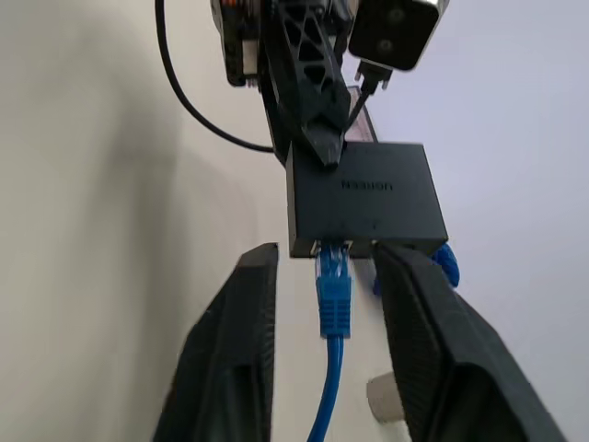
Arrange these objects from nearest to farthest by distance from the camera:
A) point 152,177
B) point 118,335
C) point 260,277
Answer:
point 260,277, point 118,335, point 152,177

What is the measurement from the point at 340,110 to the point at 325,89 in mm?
12

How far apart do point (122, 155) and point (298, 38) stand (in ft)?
0.491

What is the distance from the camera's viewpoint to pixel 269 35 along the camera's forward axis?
16.2cm

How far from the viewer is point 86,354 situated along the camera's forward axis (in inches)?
6.52

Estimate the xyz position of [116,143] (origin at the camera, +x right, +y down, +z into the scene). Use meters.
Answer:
(-0.117, -0.052, 0.243)

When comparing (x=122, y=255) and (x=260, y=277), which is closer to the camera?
(x=260, y=277)

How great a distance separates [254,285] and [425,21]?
0.126m

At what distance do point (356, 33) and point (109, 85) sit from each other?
20.0cm

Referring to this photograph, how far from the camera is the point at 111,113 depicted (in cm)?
25.2

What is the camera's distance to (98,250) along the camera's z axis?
19.5 cm

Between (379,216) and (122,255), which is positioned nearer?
(379,216)

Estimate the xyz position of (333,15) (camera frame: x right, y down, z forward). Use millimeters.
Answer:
(21, -99, 172)

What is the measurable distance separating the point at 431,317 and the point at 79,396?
0.159 meters

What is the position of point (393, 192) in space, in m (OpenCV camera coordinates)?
(0.040, -0.011, 0.139)

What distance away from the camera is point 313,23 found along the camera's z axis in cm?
16.0

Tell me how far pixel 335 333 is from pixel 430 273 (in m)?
0.055

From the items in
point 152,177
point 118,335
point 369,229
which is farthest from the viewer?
point 152,177

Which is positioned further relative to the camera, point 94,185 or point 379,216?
point 94,185

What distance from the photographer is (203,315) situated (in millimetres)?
72

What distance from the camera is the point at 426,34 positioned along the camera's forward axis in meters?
0.141

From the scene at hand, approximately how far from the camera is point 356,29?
0.464 feet

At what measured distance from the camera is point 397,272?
0.078 m
